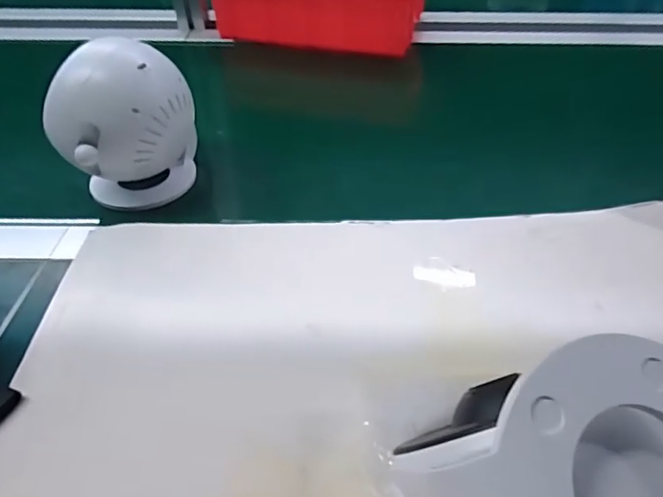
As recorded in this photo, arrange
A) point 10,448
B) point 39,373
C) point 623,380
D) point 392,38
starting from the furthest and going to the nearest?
point 392,38 → point 39,373 → point 10,448 → point 623,380

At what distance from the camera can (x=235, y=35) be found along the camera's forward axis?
0.714m

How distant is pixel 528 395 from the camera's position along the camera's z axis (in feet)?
0.519

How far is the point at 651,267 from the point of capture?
381 millimetres

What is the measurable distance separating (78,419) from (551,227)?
0.366 metres

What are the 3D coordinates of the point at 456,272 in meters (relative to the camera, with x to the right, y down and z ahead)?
(0.096, 0.018, 0.391)

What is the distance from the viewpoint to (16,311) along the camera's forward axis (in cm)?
38.0

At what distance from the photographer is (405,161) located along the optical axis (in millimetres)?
918

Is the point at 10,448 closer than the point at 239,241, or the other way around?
the point at 10,448

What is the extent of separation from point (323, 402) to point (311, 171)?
67.8 centimetres

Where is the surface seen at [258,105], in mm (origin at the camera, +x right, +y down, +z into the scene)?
(-124, -246, 882)

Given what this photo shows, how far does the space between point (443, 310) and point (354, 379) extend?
85mm

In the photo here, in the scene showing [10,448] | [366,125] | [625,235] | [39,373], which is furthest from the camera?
[366,125]

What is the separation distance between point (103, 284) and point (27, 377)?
80mm

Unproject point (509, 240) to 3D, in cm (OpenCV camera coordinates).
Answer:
(14.3, -0.6, 40.6)

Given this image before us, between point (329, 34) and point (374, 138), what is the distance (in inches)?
10.26

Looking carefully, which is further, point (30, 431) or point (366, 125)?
point (366, 125)

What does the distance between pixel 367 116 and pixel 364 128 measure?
0.074ft

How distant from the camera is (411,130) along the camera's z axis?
2.858 ft

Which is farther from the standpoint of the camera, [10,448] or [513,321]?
[513,321]

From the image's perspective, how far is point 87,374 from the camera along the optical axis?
0.345 m

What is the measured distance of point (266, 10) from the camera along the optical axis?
2.176ft

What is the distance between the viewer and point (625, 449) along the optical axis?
6.70 inches
